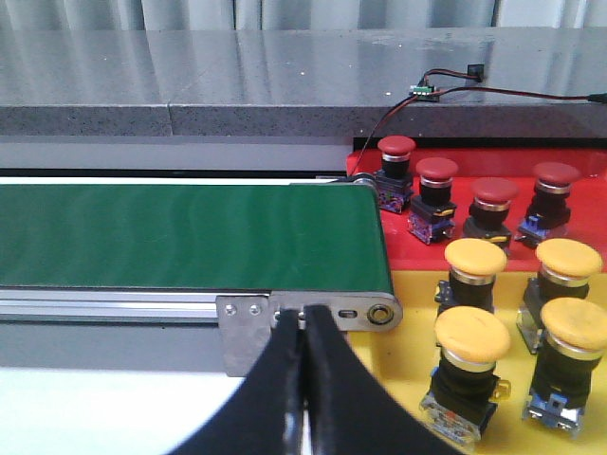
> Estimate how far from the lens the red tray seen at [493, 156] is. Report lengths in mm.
about 568 mm
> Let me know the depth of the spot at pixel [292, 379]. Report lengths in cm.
about 8.1 cm
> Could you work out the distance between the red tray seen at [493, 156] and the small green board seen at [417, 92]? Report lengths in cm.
about 12.2 cm
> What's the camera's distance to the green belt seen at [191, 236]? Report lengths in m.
about 0.348 m
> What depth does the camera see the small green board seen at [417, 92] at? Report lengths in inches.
about 21.7 in
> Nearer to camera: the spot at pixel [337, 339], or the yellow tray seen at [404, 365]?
the spot at pixel [337, 339]
